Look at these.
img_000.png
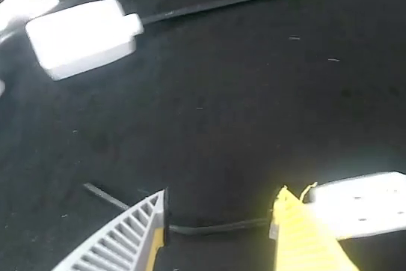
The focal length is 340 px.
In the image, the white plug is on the left.
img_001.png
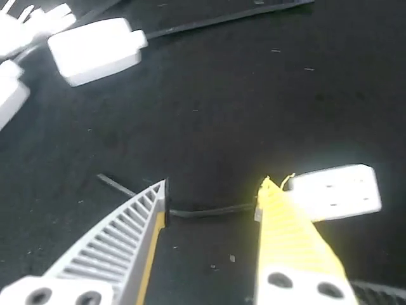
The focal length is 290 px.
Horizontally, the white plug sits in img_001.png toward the left.
